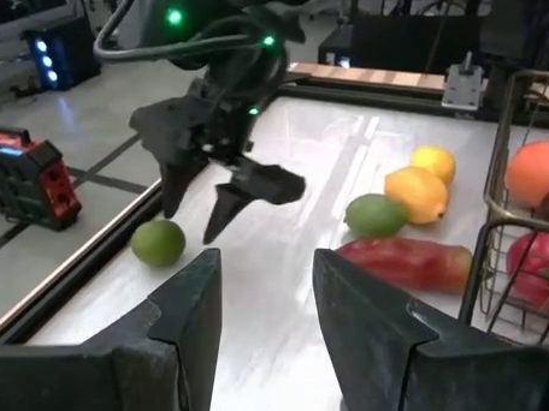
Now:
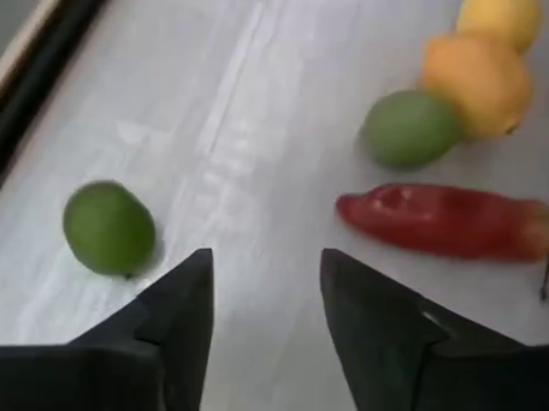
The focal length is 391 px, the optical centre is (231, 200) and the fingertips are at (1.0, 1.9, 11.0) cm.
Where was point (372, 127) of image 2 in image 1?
[349, 211]
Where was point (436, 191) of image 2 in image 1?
[391, 239]
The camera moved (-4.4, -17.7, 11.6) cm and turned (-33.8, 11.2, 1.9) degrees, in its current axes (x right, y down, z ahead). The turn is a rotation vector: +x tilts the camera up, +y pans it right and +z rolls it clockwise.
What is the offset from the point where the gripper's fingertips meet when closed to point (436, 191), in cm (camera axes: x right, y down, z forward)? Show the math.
Match in image 1: (391, 239)
Lens distortion: small
Without the rotation = (391, 239) rotated by (33.8, -11.2, -1.9) degrees = (317, -9)
Shift in y = -9 - 191 = -200 px
Pixels from centre = -9 - 200 = -209 px
Depth = (focal length * move down - pixels from centre * move ahead) / shift = (391 * (-17.7) - (-209) * 11.6) / (-200) = (-6920.7 - (-2424.4)) / (-200) = -4496.3 / (-200) = 22.5 cm
Right of the camera = (x - centre x) * depth / focal length = (436 - 231) * 22.5 / 391 = 11.8 cm
Down from the camera = (y - centre y) * depth / focal length = (191 - 200) * 22.5 / 391 = -0.5 cm
Offset = (right, down, depth) - fingertips = (11.8, -0.5, 22.5) - (1.0, 1.9, 11.0) = (10.8, -2.4, 11.5) cm
Would the fingertips close on that exact spot? no
